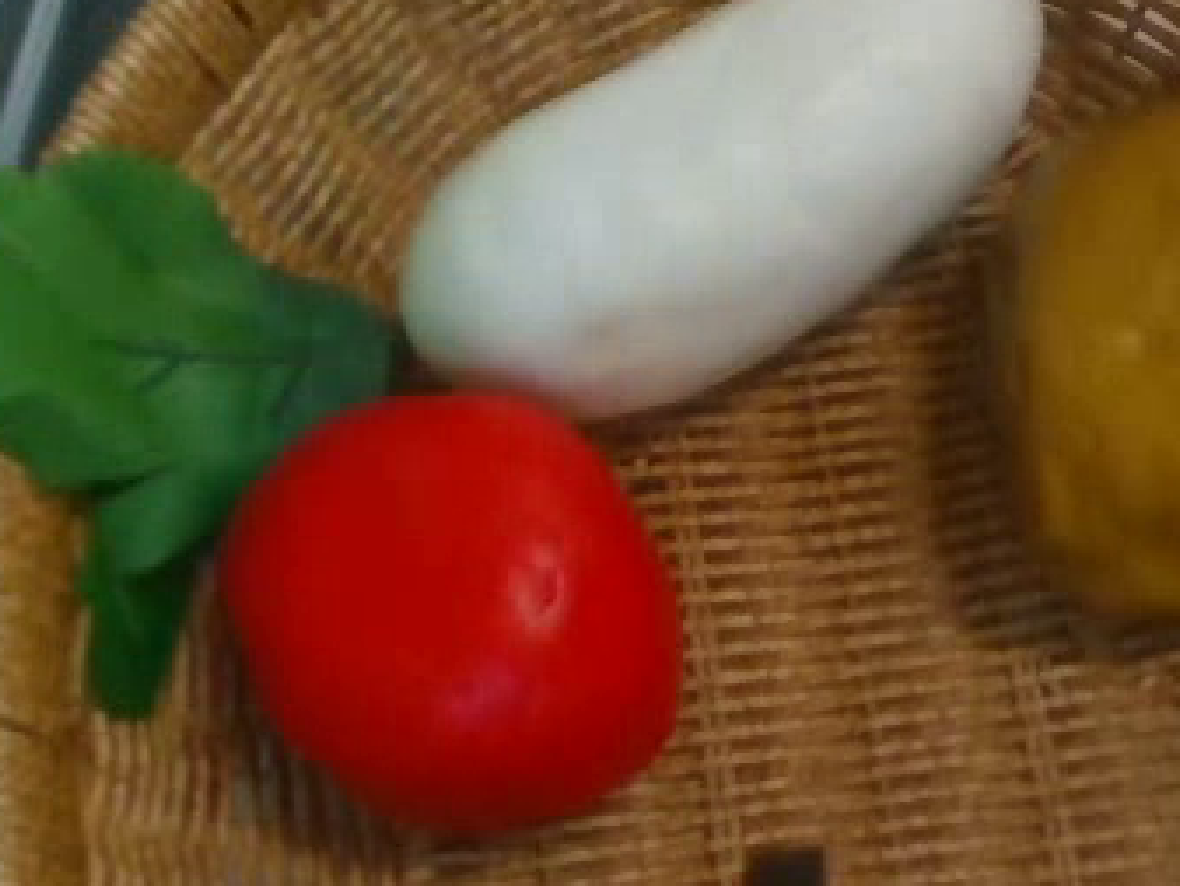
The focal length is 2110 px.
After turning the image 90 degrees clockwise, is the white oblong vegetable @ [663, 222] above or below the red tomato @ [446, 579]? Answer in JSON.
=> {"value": "below"}
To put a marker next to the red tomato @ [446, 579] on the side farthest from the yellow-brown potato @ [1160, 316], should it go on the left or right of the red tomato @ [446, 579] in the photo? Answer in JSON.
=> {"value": "left"}
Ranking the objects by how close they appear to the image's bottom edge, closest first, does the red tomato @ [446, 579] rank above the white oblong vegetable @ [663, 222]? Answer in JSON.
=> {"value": "yes"}
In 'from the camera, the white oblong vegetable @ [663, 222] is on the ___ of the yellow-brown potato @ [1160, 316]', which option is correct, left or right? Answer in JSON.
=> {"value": "left"}
